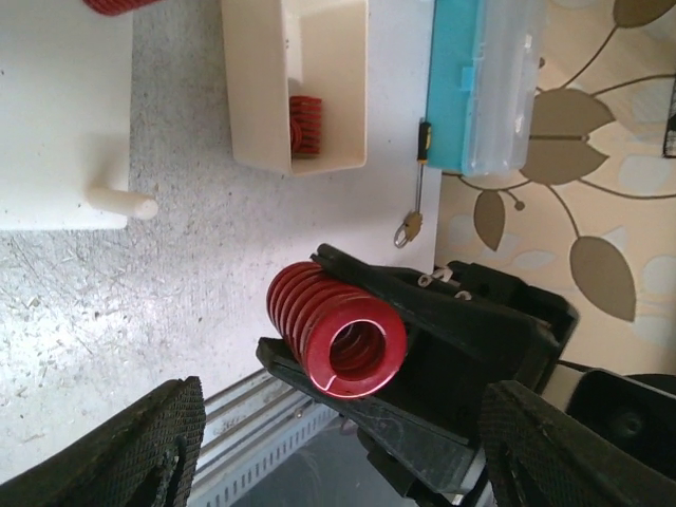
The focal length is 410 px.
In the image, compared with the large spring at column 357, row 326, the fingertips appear lower.
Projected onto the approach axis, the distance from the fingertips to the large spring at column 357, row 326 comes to 2.9 cm.
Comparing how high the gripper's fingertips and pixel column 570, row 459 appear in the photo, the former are higher.
